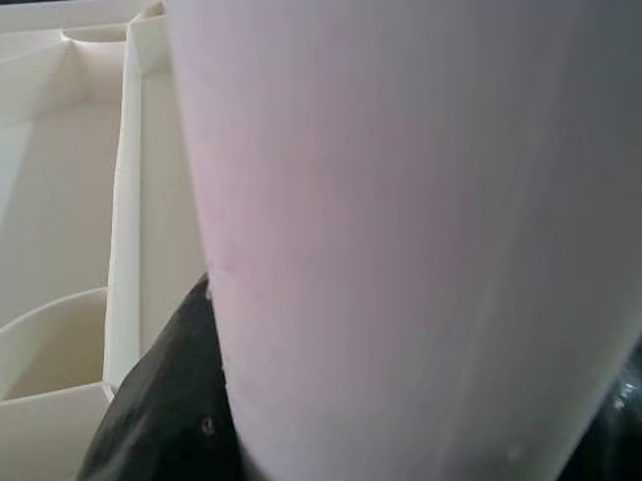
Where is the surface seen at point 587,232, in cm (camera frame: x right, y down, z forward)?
(2.3, -0.1, 4.7)

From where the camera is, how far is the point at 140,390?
62mm

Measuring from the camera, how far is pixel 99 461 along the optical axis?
0.058 m

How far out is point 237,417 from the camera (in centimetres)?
6.1

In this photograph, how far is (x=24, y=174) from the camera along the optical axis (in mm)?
233

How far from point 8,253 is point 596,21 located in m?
0.204

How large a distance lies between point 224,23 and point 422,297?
0.031 m

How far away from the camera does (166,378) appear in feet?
0.201

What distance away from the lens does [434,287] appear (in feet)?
0.166

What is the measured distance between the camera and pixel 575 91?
4.1 cm

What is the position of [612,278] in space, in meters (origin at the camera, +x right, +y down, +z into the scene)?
(0.028, 0.004, 0.051)

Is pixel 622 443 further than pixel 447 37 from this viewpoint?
Yes

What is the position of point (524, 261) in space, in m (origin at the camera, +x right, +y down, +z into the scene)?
(0.018, 0.002, 0.048)

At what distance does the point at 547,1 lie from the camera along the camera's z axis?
3.8cm

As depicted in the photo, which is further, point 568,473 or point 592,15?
point 568,473

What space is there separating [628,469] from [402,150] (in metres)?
0.045

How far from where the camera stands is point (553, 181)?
4.4 centimetres
